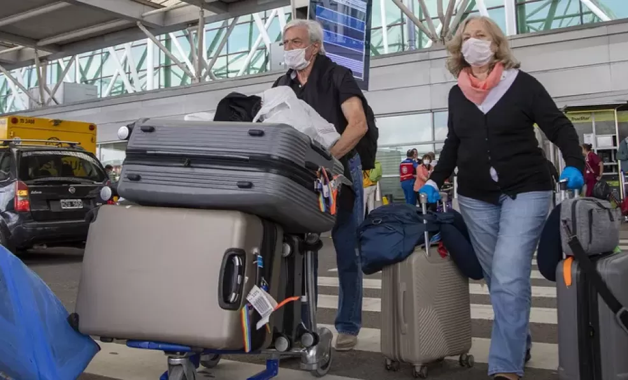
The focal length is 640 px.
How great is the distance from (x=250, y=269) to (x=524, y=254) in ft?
4.64

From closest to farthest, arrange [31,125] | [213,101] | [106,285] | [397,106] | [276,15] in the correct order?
[106,285]
[31,125]
[397,106]
[213,101]
[276,15]

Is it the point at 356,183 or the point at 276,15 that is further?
the point at 276,15

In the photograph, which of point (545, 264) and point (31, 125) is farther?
point (31, 125)

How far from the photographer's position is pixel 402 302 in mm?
3250

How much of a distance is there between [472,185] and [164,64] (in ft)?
97.7

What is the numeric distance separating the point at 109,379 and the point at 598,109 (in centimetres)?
1496

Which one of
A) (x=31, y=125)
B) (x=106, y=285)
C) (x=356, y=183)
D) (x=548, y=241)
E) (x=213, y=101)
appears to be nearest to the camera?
(x=106, y=285)

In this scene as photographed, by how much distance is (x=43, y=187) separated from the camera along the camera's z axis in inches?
361

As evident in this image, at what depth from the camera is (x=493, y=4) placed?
65.4ft

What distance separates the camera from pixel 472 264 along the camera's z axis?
339 cm

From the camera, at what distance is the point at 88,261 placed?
2496 millimetres

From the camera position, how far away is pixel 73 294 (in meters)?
6.32

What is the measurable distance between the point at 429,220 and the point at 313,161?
905 mm

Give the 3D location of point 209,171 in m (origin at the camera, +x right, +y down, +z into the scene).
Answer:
(-0.40, -0.07, 2.46)

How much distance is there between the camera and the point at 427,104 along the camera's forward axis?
17.6 meters

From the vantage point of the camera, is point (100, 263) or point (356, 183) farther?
point (356, 183)

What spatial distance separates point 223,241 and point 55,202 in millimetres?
7699

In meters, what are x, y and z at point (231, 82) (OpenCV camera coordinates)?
(-2.73, -3.56, 21.17)

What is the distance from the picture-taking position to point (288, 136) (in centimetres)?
249

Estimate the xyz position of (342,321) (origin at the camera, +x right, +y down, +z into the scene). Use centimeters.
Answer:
(18, 81, 394)

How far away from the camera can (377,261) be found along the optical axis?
3283 millimetres

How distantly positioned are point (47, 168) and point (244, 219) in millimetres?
7863
